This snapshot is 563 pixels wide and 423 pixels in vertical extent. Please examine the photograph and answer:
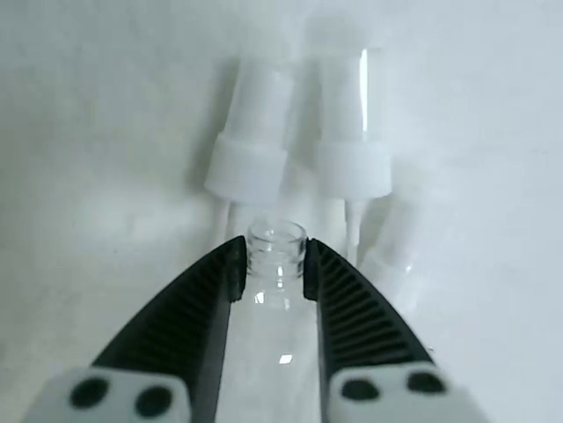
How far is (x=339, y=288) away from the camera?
0.11 m

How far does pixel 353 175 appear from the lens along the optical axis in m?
0.14

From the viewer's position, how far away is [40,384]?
0.16m

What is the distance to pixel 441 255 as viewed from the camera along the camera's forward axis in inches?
6.09

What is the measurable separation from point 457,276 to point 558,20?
95mm

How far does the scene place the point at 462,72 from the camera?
13.3cm

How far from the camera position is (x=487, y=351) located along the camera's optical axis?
17.2 centimetres

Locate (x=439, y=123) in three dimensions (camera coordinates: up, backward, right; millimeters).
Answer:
(28, -138, 56)

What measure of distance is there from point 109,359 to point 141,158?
71 mm

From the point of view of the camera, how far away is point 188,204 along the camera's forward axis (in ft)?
0.47

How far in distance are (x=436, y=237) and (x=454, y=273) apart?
0.060 feet

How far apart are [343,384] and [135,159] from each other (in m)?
0.10

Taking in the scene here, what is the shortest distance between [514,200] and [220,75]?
115 mm

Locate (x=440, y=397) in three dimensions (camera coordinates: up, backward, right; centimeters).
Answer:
(-3.5, -7.3, 3.0)

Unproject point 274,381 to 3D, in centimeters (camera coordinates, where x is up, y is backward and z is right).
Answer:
(-7.5, -17.1, -0.1)

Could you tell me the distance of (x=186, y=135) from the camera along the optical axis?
134 millimetres

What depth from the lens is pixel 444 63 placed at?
0.13 m

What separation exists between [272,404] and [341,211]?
0.09 meters
